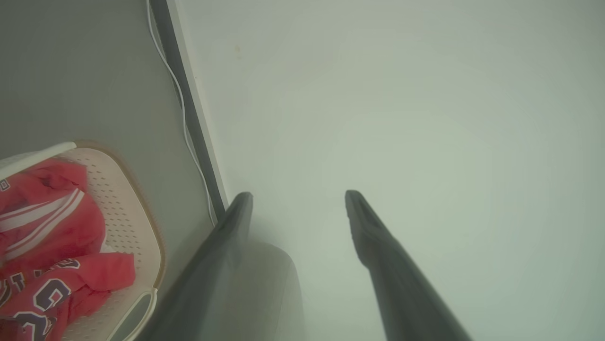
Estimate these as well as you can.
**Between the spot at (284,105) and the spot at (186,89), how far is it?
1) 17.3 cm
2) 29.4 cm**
2

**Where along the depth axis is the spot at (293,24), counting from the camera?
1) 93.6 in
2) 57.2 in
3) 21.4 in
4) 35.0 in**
3

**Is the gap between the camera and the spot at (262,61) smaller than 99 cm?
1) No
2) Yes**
2

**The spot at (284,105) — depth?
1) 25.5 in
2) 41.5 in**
1

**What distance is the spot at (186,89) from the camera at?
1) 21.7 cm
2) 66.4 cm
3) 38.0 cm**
2

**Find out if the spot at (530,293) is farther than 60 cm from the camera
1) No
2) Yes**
2

